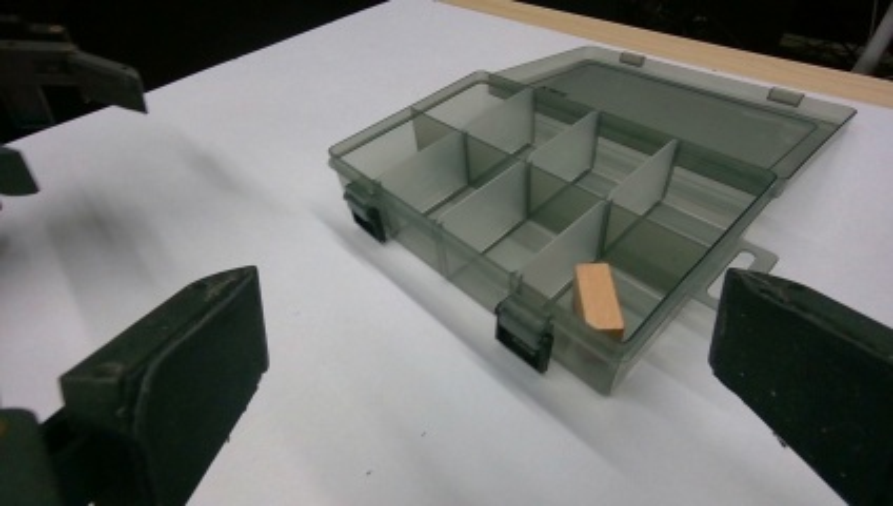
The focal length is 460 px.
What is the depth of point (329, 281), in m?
0.250
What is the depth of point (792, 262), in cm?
22.4
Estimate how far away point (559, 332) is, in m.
0.181
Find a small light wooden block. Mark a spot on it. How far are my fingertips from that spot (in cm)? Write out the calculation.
Where the fingertips would meet: at (481, 279), depth ≈ 11.2 cm
Small light wooden block: at (597, 304), depth ≈ 18.8 cm
Ahead = object depth - fingertip depth = 18.8 - 11.2 = 7.6 cm
Right of the fingertips ≈ 5.3 cm
Down from the fingertips ≈ 1.5 cm
Total distance = √(ahead² + right² + down²) = √(7.6² + 5.3² + 1.5²) = 9.4 cm
